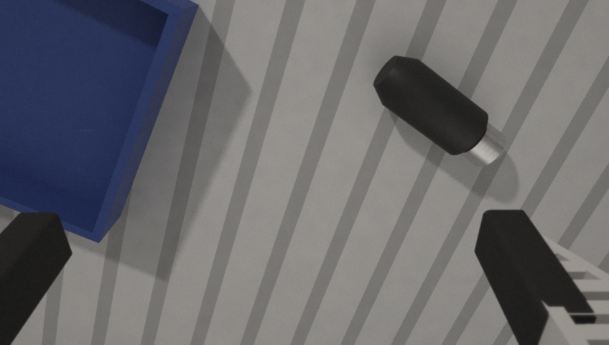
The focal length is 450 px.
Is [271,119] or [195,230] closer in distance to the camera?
[271,119]

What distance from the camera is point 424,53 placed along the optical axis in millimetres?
167

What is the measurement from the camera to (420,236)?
0.198 metres

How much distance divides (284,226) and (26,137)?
11.1cm

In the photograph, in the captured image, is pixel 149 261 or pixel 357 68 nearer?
pixel 357 68

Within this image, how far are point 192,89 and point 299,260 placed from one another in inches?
3.50

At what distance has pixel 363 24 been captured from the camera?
0.163 m

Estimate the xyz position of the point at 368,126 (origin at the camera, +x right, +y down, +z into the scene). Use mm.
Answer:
(25, -18, 178)

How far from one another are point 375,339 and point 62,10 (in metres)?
0.197

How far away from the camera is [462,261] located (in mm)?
203

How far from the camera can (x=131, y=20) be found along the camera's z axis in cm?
16.0

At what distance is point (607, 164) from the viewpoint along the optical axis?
0.602 feet

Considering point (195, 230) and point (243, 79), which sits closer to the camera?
point (243, 79)

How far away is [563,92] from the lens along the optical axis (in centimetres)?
17.2

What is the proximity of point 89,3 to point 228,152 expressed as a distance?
7.3cm

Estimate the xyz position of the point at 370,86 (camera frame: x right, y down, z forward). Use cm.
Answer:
(2.6, -3.3, 17.2)

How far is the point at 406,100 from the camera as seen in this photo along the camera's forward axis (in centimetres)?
15.4
